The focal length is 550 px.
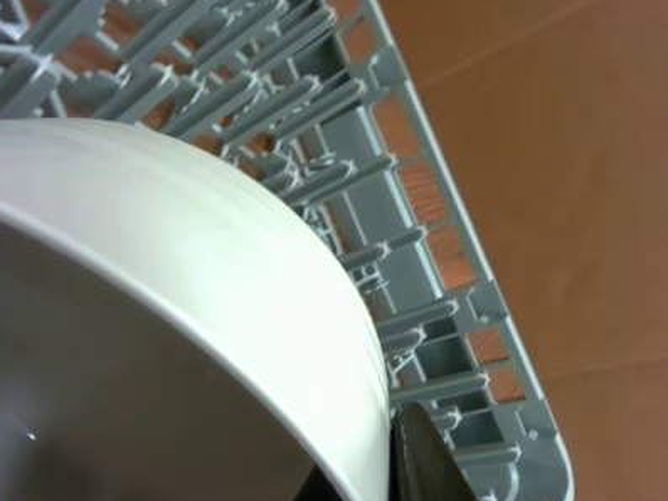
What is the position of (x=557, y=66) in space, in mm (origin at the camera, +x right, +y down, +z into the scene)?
(228, -187, 529)

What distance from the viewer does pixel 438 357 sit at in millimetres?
426

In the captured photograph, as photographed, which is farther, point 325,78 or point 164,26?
point 325,78

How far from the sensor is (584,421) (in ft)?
1.942

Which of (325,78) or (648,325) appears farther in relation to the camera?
(648,325)

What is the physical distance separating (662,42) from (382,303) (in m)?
0.360

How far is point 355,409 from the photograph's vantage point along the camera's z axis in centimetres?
7.5

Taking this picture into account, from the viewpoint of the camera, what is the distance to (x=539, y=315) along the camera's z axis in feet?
1.947

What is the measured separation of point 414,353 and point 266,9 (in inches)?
10.65

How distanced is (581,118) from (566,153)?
0.125 ft

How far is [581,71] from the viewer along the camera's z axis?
1.699 feet

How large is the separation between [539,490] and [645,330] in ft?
0.795

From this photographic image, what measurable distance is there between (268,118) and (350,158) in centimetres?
9.5

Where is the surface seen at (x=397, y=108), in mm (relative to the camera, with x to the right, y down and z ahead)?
(48, -106, 402)

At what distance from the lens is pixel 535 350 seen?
1.979 feet

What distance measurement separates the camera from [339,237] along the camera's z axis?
419mm

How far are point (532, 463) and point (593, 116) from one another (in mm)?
336

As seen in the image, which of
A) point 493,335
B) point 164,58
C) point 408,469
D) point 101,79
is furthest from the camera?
point 493,335

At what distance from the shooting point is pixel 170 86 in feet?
0.746

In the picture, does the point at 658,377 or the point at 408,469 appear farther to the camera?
the point at 658,377

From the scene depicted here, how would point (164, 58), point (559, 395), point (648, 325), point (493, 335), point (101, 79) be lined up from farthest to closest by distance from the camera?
point (559, 395)
point (648, 325)
point (493, 335)
point (164, 58)
point (101, 79)

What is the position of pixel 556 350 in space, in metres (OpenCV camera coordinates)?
(0.248, 0.112, 0.591)

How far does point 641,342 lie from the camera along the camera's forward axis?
0.541 meters
